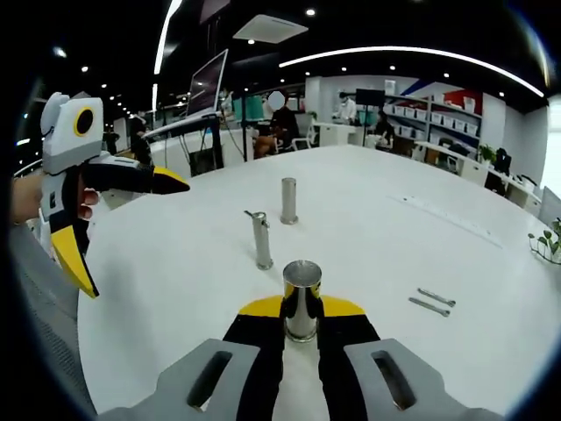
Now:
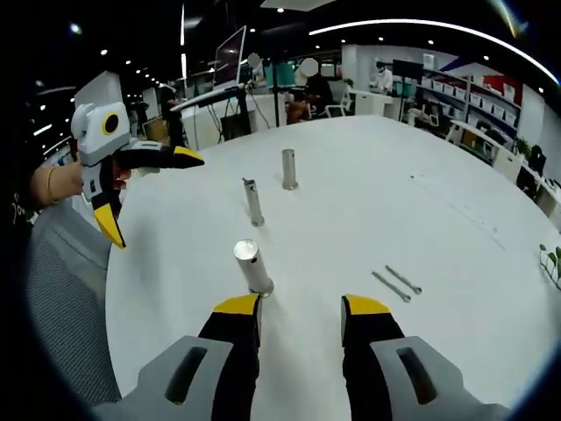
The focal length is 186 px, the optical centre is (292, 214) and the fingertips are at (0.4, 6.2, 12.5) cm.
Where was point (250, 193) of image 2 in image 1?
[259, 229]
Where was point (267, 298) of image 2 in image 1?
[306, 343]
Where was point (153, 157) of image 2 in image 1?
[128, 176]
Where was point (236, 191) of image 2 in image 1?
[227, 228]
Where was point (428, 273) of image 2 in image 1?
[454, 285]
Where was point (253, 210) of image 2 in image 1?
[261, 250]
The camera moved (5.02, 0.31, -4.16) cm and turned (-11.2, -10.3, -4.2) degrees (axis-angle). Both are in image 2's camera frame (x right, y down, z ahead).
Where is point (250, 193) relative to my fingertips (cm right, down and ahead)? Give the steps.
In image 1: (259, 229)
Lens distortion: small
Without the rotation = (259, 229) rotated by (11.2, 10.3, 4.2) degrees = (293, 191)
Disparity in x = 293 - 250 = 43 px
Pixels from centre = 293 - 292 = 1 px
Depth = (focal length * move right - pixels from centre * move ahead) / disparity = (186 * 5.02 - 1 * (-4.16)) / 43 = (933.72 - (-4.16)) / 43 = 937.88 / 43 = 21.8 cm
Right of the camera = (x - centre x) * depth / focal length = (250 - 292) * 21.8 / 186 = -4.9 cm
Down from the camera = (y - centre y) * depth / focal length = (193 - 214) * 21.8 / 186 = -2.5 cm
Offset = (right, down, depth) - fingertips = (-4.9, -2.5, 21.8) - (0.4, 6.2, 12.5) = (-5.3, -8.7, 9.3) cm
Is that point where the fingertips would close? no
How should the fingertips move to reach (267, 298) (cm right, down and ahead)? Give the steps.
In image 1: (306, 343)
Lens distortion: large, but it has little effect on this depth
Without the rotation = (306, 343) rotated by (11.2, 10.3, 4.2) degrees = (330, 299)
Disparity in x = 330 - 267 = 63 px
Pixels from centre = 330 - 292 = 38 px
Depth = (focal length * move right - pixels from centre * move ahead) / disparity = (186 * 5.02 - 38 * (-4.16)) / 63 = (933.72 - (-158.08)) / 63 = 1091.8 / 63 = 17.3 cm
Right of the camera ~ -2.5 cm
Down from the camera ~ 8.5 cm
Offset = (right, down, depth) - fingertips = (-2.5, 8.5, 17.3) - (0.4, 6.2, 12.5) = (-2.9, 2.3, 4.8) cm
Is that point where the fingertips would close? no
